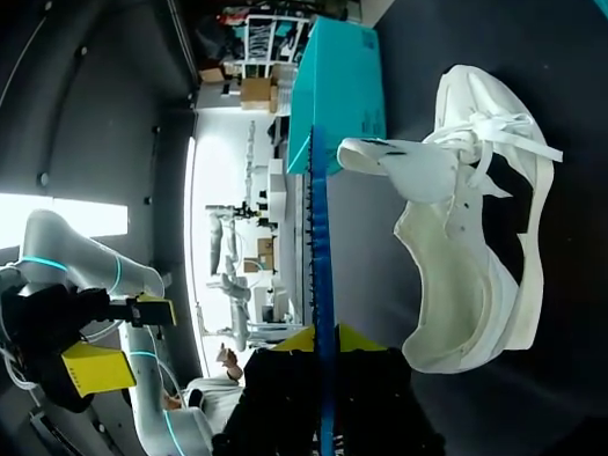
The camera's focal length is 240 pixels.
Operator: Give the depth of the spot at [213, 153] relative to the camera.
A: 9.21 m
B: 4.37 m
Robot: B
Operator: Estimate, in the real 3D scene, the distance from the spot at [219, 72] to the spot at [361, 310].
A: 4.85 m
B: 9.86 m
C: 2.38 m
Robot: A
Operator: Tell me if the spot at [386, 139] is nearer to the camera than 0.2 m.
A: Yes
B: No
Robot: B
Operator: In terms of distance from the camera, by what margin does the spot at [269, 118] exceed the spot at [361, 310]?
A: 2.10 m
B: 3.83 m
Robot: B
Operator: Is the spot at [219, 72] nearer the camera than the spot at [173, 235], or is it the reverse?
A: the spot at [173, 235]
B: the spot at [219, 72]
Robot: B
